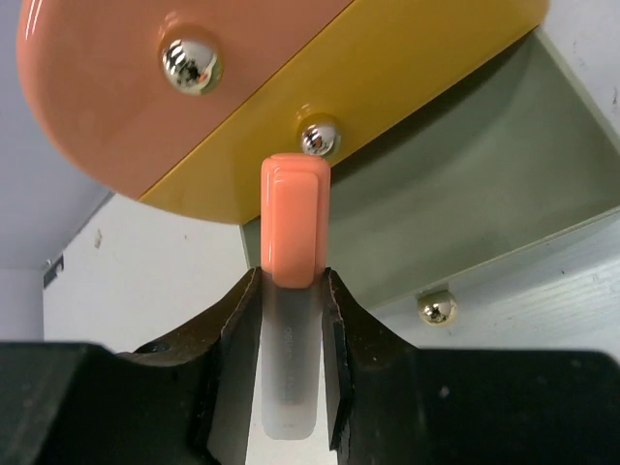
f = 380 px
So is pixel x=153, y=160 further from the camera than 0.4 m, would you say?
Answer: no
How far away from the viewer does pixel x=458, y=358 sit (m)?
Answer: Somewhere near 0.033 m.
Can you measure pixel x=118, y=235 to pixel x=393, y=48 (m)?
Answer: About 0.574 m, straight-line.
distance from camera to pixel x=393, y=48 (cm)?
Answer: About 15.9 cm from the camera.
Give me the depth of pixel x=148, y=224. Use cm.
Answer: Somewhere near 55.4 cm.
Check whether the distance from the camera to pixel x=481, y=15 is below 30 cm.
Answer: yes
